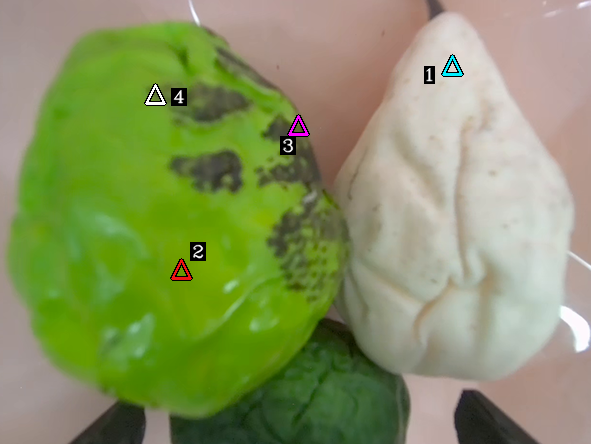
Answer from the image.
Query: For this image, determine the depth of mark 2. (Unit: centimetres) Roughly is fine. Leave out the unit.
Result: 5
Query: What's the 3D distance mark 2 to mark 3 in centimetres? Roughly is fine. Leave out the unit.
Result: 3
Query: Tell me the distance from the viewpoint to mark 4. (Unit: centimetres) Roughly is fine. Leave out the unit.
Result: 5
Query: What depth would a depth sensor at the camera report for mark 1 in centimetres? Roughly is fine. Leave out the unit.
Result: 7
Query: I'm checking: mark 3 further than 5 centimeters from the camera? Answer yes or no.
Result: yes
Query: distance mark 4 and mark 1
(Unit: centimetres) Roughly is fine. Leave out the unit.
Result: 6
